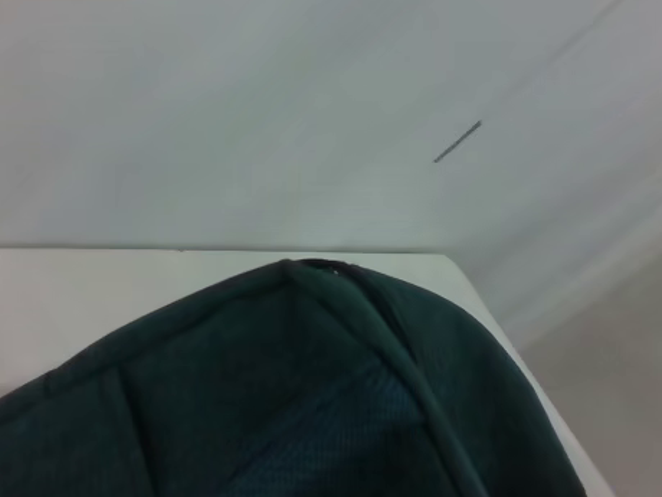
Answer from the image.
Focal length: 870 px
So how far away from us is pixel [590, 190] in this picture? ~912mm.
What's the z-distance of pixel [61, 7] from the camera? ~310mm.
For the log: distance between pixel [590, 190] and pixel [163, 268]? ~551mm.
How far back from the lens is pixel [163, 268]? ~503mm.
